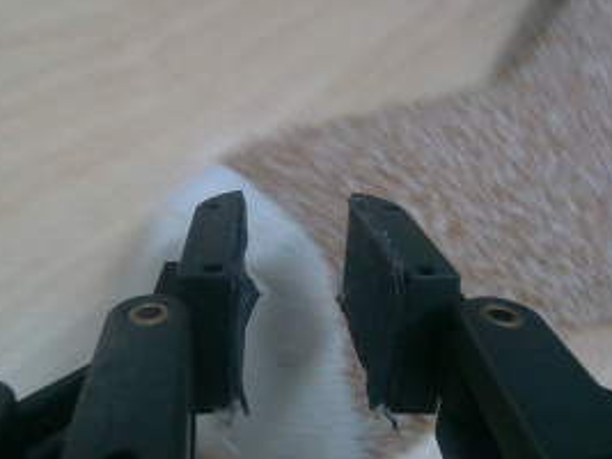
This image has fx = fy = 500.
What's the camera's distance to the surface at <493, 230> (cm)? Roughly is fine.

18 cm, roughly.

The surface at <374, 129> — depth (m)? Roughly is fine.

Its depth is about 0.19 m.

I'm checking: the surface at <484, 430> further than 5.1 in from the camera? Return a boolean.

false

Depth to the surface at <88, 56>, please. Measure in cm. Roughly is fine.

Its depth is about 18 cm.

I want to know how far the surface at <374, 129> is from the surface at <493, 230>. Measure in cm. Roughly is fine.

Straight line: 6 cm.

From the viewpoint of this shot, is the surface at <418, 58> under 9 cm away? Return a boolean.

false

